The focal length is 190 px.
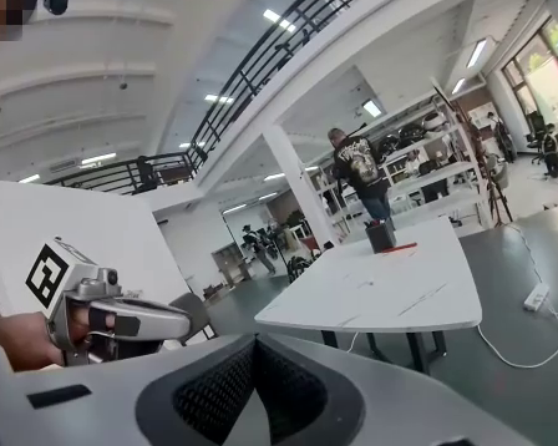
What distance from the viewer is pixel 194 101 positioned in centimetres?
538.6

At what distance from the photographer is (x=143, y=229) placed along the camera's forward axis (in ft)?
6.32

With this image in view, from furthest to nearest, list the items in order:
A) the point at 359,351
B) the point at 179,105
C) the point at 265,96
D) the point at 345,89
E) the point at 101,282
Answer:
1. the point at 179,105
2. the point at 345,89
3. the point at 265,96
4. the point at 359,351
5. the point at 101,282

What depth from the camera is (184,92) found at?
13.045ft

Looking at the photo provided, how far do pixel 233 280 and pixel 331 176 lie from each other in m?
3.63

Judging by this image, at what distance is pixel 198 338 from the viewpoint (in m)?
1.92

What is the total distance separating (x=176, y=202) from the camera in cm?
396.8

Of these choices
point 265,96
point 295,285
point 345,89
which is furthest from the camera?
point 345,89

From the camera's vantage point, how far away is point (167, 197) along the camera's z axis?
3.88 metres

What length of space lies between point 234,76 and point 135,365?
3.99m

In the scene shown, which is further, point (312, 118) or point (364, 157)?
point (312, 118)

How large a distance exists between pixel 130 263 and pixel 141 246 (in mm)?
255

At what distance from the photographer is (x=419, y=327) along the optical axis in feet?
0.97

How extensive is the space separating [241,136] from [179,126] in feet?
15.18

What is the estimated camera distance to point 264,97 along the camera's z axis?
2.49 metres

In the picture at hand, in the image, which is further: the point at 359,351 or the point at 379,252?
the point at 359,351

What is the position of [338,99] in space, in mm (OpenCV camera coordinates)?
(1151, -2381, 3286)

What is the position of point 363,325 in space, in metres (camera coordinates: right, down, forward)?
(0.201, 0.234, 0.384)

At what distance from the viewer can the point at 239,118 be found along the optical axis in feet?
9.42

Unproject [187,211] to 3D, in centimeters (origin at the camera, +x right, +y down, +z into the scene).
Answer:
(-250.5, -36.7, 483.5)

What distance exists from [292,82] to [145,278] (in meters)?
3.03

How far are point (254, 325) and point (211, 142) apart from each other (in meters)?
4.21

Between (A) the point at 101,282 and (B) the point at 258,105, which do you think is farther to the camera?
(B) the point at 258,105
